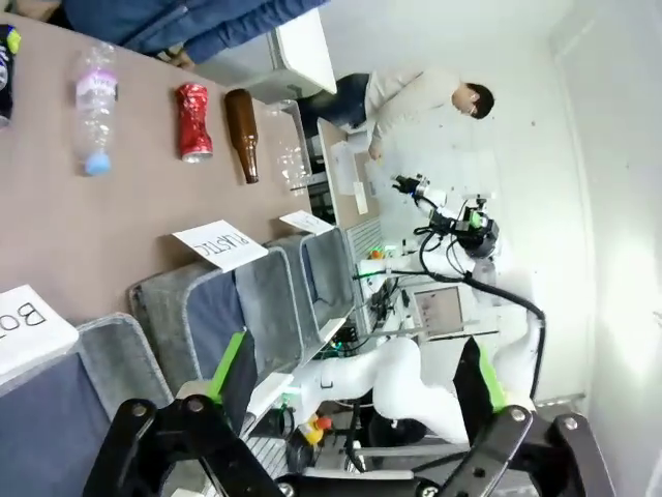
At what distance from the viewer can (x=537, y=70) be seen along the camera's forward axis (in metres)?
2.425

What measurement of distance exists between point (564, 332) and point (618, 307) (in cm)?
59.3

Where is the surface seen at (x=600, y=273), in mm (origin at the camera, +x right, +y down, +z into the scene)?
(2148, 133, 2347)

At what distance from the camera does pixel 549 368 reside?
269.7cm

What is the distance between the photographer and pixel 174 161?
555mm

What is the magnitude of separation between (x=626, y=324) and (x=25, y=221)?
9.951 feet

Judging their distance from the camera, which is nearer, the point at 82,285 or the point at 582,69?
the point at 82,285

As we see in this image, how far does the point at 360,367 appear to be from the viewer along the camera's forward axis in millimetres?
883

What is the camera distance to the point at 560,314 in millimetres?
2621

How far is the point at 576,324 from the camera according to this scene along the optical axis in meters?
2.575

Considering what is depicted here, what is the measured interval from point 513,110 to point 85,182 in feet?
9.759

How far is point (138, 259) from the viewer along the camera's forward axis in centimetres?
48.3

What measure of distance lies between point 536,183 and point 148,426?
3.057 meters

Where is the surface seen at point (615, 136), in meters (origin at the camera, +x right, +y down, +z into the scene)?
(1.972, -0.809, 1.882)

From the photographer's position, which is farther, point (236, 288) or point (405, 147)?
point (405, 147)

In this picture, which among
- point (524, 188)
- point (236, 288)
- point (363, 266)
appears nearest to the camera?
point (236, 288)

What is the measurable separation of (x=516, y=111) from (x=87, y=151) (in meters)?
2.972

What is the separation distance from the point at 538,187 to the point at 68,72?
2.976 m

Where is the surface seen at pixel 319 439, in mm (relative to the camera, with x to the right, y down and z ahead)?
(-10, 539, 1020)

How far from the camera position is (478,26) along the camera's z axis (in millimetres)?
2386

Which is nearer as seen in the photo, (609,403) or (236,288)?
(236,288)

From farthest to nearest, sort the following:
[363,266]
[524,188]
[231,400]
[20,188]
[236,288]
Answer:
[524,188] > [363,266] > [236,288] > [20,188] > [231,400]

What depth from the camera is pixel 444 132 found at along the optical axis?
269.9 cm
